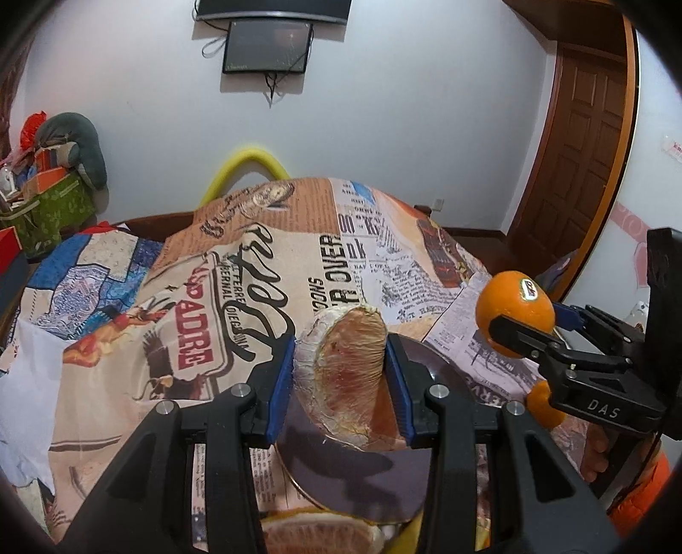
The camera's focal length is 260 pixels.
Q: depth of the point at column 343, row 104
No need to be exact. Reply in plain English.
A: The point at column 343, row 104 sits 1.2 m from the camera.
Q: depth of the point at column 164, row 354
No need to be exact. Reply in plain English.
A: The point at column 164, row 354 sits 0.2 m from the camera.
Q: depth of the point at column 325, row 131
No need to be exact. Reply in plain English.
A: The point at column 325, row 131 sits 1.2 m from the camera.
Q: depth of the point at column 445, row 135
No need to be exact. Reply in plain English.
A: The point at column 445, row 135 sits 1.4 m from the camera.
Q: depth of the point at column 505, row 142
No need to be exact. Reply in plain English.
A: The point at column 505, row 142 sits 1.5 m from the camera.
Q: depth of the point at column 223, row 183
No need to be exact. Reply in plain English.
A: The point at column 223, row 183 sits 1.2 m from the camera.
Q: The point at column 164, row 354 and the point at column 472, row 431: distance? No need to be exact. Reply in plain English.
A: The direct distance between the point at column 164, row 354 and the point at column 472, row 431 works out to 0.3 m.
